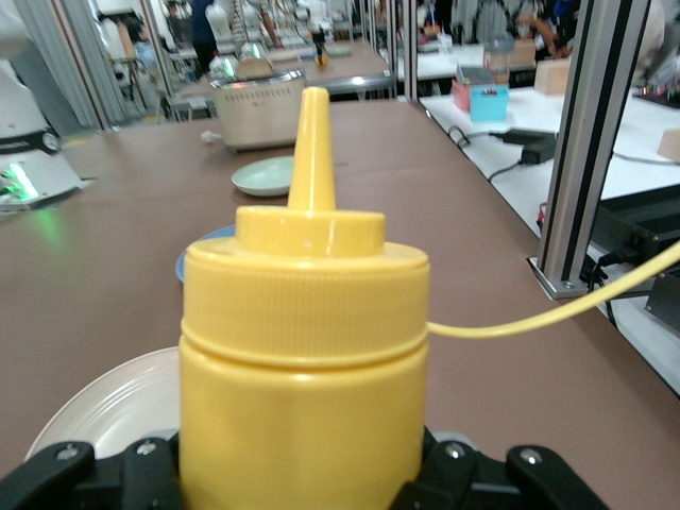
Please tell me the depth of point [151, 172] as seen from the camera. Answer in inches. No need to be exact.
41in
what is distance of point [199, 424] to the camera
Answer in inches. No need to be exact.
3in
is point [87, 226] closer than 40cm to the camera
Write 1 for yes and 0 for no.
0
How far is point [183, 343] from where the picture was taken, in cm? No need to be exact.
8cm
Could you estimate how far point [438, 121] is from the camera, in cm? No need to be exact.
122cm
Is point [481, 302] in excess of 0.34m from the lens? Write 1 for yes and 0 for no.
1
